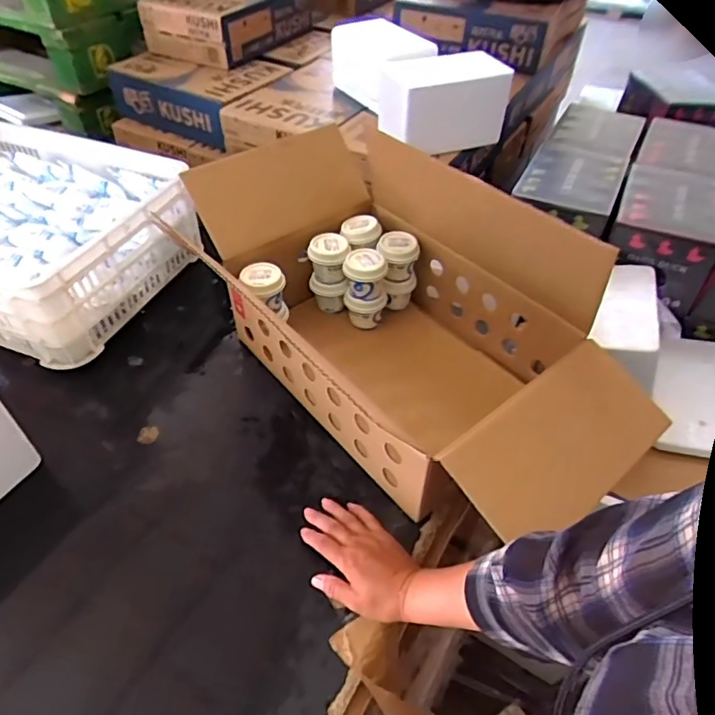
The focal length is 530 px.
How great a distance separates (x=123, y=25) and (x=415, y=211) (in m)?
1.111

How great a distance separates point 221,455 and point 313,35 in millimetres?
1292

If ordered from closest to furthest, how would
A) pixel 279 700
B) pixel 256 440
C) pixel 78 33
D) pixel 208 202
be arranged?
pixel 279 700
pixel 256 440
pixel 208 202
pixel 78 33

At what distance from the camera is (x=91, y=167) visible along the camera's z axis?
101.5cm

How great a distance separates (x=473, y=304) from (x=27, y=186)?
85.9cm

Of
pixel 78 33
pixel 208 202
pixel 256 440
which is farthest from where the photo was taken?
pixel 78 33

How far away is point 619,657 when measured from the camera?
0.325 m

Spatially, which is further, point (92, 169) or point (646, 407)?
point (92, 169)

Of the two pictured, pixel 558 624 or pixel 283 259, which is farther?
pixel 283 259

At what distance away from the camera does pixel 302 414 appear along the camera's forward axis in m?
0.808

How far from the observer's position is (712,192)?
3.484 feet

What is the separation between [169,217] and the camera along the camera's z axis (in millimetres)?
986

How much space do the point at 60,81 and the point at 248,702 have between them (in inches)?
59.76

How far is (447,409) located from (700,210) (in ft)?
2.223

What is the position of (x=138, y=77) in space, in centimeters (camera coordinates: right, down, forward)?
(-52.6, -67.5, 127.6)

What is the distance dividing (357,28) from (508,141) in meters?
0.485

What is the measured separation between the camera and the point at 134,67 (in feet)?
4.279

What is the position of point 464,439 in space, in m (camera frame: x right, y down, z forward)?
(0.120, 0.092, 0.597)

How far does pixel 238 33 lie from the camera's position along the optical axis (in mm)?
1291

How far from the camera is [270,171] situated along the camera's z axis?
91.5cm

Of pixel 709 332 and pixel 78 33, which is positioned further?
pixel 78 33

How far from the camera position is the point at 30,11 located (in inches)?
49.33

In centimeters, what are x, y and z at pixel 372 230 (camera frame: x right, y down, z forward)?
(2.6, -21.4, 89.7)
